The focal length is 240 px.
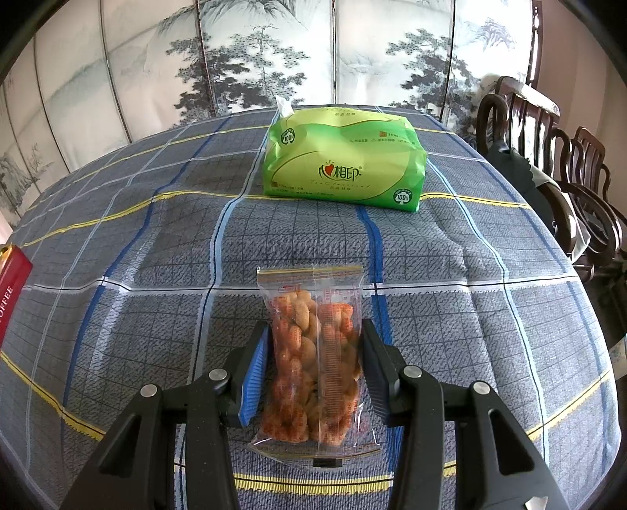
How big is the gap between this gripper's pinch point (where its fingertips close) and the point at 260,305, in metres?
0.035

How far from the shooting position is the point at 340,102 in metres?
0.842

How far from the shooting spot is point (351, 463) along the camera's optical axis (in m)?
0.082

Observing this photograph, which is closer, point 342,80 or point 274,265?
point 274,265

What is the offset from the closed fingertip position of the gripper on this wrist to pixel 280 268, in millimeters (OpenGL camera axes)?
(-20, 35, -19)

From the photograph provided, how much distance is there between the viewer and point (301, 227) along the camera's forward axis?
0.519ft

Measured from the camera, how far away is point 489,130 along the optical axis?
0.785 m

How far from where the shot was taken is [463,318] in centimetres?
12.2

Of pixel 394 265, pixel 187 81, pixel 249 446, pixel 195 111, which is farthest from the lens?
pixel 195 111

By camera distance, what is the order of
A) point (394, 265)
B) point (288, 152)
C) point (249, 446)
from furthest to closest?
point (288, 152), point (394, 265), point (249, 446)

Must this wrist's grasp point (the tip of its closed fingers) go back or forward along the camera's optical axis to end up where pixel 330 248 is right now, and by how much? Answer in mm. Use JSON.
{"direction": "forward", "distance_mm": 20}

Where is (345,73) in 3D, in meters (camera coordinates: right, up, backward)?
(0.132, 0.769, -0.735)

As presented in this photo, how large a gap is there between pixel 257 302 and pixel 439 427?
11.5 centimetres

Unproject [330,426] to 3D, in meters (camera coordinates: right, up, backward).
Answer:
(0.008, -0.070, -0.089)

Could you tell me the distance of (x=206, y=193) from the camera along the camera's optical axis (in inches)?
8.19

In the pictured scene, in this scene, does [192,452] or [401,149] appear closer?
[192,452]

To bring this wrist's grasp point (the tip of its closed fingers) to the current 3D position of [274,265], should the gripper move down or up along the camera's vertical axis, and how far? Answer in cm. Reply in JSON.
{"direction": "up", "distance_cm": 3.7}

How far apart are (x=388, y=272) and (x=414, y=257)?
0.069ft

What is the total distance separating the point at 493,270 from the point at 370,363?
0.421ft

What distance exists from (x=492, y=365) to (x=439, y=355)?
0.126ft

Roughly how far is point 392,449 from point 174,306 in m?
0.149

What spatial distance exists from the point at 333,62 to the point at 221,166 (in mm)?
826

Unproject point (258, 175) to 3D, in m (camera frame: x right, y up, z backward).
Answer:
(-0.056, 0.096, -0.239)

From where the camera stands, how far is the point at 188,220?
0.181 metres

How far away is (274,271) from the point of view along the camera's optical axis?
12.9cm

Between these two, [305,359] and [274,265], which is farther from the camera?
[274,265]

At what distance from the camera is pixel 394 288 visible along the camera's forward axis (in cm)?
13.5
